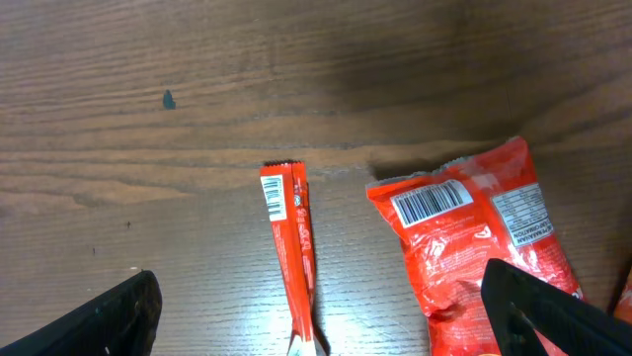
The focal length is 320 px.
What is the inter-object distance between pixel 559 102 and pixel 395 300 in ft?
0.580

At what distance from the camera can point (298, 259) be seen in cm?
23.0

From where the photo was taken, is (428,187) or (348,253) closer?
(428,187)

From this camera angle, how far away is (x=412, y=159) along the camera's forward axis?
0.751 feet

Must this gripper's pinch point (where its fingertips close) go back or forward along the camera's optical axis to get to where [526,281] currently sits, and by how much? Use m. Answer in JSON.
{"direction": "back", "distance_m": 0.017}

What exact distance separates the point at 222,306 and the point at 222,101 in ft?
0.518

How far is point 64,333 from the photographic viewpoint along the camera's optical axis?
6.2cm

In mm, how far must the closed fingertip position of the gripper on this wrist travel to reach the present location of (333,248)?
141

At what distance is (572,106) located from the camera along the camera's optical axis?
0.216m

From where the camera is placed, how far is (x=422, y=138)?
228 mm

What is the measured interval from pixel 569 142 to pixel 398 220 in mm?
132

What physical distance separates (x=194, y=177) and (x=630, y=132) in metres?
0.307

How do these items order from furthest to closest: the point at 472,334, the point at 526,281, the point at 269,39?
1. the point at 269,39
2. the point at 472,334
3. the point at 526,281

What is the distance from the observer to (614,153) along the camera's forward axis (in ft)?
0.692

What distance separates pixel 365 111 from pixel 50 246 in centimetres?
28.1

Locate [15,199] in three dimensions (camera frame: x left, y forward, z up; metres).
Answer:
(0.255, 0.272, -0.020)

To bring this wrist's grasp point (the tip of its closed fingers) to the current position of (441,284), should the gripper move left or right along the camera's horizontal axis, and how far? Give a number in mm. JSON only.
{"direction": "right", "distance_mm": 80}

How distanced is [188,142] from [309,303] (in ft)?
0.503

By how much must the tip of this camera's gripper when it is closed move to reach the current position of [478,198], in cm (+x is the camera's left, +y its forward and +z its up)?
(-9.8, 9.5, 2.2)

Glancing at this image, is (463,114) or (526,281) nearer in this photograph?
(526,281)

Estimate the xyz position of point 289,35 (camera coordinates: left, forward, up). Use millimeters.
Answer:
(18, 244, 108)

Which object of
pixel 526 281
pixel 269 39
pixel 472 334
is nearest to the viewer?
pixel 526 281

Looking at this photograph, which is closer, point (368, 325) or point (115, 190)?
point (368, 325)

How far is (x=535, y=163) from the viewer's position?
0.714 ft

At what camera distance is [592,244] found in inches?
8.31

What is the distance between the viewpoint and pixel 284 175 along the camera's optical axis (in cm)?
23.5

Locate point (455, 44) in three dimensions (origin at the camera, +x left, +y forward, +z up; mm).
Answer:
(-102, 227, 94)
